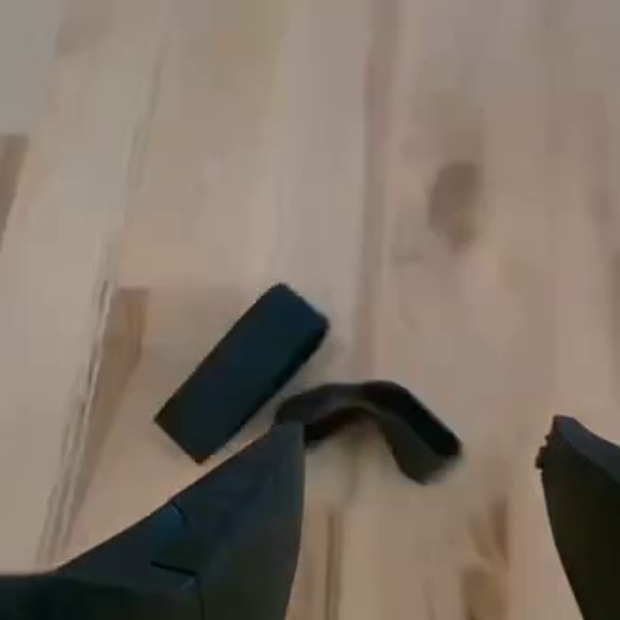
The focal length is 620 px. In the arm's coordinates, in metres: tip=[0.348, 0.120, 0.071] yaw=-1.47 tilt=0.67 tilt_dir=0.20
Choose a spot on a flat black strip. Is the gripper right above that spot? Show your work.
Flat black strip: at (241, 372)
Spot straight below the gripper: (431, 478)
Error right in the picture ≈ -0.053 m
Error up in the picture ≈ 0.030 m
Picture right, in the arm's axes = (cos(yaw), sin(yaw)) = (cos(-1.47), sin(-1.47)) = (0.101, -0.995)
Picture up, in the arm's axes = (-sin(yaw), cos(yaw)) = (0.995, 0.101)
Move = error right × picture right + error up × picture up = -0.053 × (0.101, -0.995) + 0.030 × (0.995, 0.101) = (0.024, 0.056) m
Goal = tip + move = (0.348, 0.120) + (0.024, 0.056) = (0.372, 0.176) m
Distance to move = √(0.024² + 0.056²) = 0.061 m
Lined up (within 0.02 m)? 0.061 ≥ 0.02, so no
